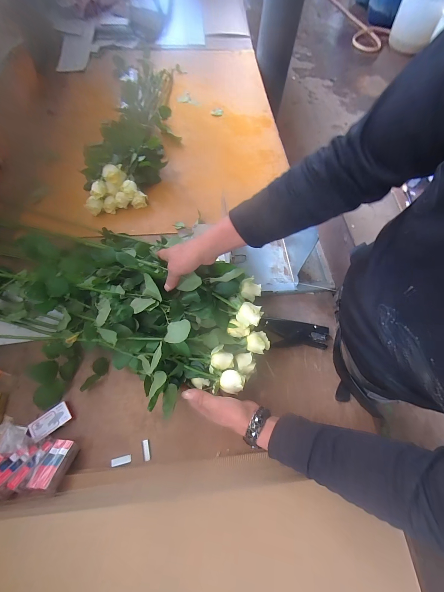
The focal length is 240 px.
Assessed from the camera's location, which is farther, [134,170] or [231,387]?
[134,170]

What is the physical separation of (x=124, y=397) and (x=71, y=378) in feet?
0.378

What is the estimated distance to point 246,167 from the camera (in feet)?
2.592

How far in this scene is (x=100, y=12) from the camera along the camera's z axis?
1.008m

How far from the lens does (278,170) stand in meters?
0.798

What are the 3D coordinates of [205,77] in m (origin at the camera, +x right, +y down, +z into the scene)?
(-0.070, -0.936, 1.025)

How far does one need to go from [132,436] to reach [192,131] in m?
0.935

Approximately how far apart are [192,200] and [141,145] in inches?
8.63

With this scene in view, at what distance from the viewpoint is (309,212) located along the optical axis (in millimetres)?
348

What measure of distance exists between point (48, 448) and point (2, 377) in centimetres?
19.6

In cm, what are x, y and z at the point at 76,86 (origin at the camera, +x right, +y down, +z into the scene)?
(-54.7, -78.8, 90.0)

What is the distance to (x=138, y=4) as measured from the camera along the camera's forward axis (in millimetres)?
1087

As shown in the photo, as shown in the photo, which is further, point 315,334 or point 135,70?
point 135,70

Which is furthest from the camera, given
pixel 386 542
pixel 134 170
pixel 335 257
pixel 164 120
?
pixel 164 120

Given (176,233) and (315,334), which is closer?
(315,334)

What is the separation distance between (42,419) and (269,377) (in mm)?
454

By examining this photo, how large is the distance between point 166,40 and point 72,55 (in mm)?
551

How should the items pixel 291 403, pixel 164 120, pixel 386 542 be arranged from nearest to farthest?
pixel 386 542 < pixel 291 403 < pixel 164 120

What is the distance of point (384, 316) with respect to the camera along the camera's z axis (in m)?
0.290

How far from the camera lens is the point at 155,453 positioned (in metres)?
0.450

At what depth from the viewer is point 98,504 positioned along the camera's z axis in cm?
36.7

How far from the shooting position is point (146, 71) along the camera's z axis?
2.955 ft

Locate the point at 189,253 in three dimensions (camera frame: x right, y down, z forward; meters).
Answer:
(-0.054, -0.072, 0.406)
